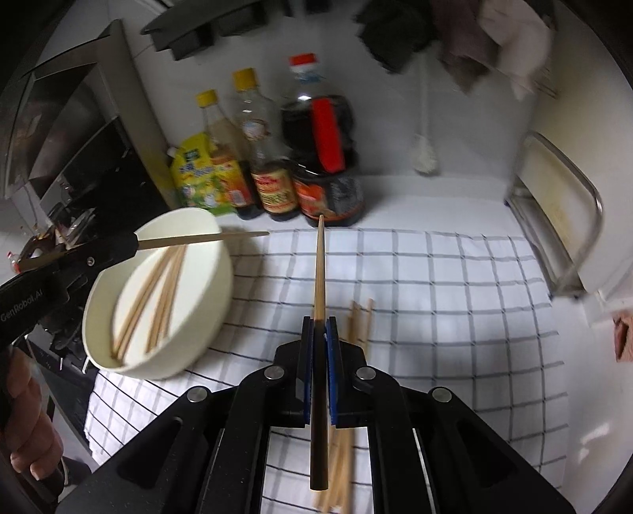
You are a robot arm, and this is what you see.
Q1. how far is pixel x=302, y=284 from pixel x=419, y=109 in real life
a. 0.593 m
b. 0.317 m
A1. b

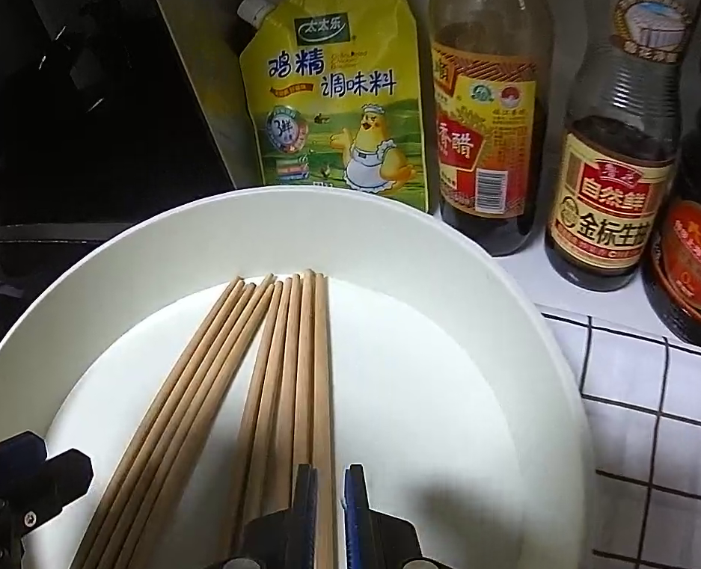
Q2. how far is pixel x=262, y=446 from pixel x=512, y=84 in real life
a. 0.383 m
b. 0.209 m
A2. b

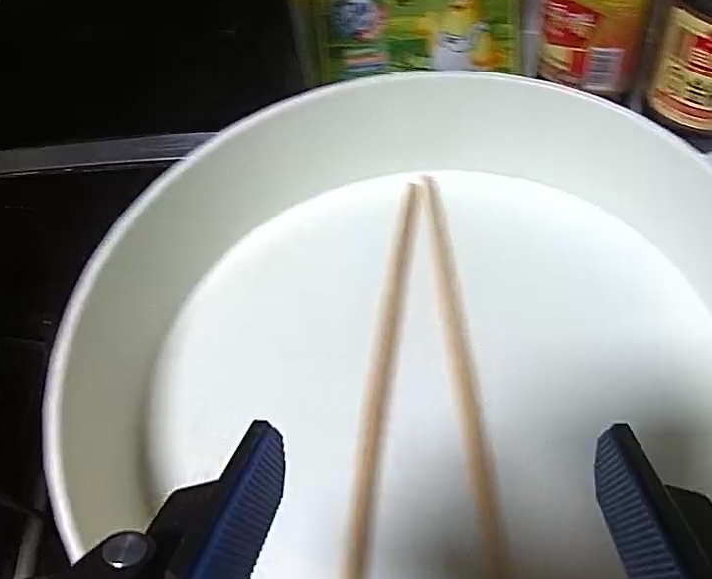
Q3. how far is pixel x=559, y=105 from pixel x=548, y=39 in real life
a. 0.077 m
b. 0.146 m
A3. a

